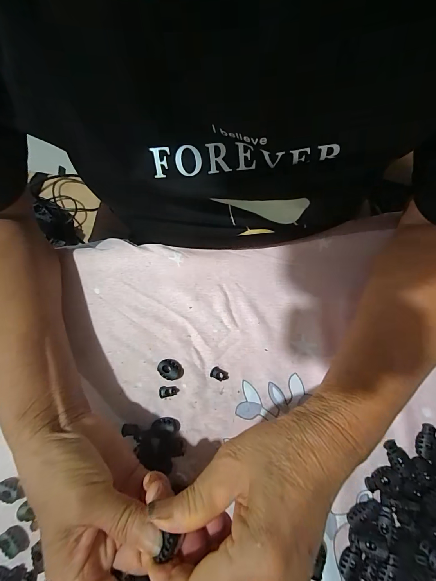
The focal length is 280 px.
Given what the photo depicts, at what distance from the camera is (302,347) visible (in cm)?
28.5

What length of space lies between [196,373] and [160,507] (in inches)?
4.79

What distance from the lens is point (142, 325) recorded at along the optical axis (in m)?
0.290

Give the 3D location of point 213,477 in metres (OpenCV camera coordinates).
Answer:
(-0.003, 0.114, 0.173)

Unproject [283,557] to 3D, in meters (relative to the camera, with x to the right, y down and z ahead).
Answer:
(0.031, 0.129, 0.138)

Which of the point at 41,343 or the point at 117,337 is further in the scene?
the point at 117,337

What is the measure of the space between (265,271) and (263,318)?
5.0cm

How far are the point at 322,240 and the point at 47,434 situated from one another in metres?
0.300

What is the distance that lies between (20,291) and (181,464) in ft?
0.686

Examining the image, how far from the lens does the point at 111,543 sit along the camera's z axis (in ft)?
0.636

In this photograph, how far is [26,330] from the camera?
0.235 m

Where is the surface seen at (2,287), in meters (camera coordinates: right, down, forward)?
(-0.179, -0.002, 0.236)

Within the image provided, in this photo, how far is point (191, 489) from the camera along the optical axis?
17.7 centimetres

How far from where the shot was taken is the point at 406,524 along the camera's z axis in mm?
240

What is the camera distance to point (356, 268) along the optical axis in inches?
11.24

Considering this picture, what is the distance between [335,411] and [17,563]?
0.997 ft

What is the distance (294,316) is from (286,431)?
13.5 cm

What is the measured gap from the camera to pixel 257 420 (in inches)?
10.70

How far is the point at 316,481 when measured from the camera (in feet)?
0.523

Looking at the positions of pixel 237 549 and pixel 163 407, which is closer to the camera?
pixel 237 549

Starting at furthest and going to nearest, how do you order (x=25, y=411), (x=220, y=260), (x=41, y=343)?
1. (x=220, y=260)
2. (x=41, y=343)
3. (x=25, y=411)

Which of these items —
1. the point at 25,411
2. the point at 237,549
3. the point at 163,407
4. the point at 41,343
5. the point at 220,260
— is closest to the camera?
the point at 237,549

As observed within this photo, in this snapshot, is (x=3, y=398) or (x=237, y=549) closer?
(x=237, y=549)
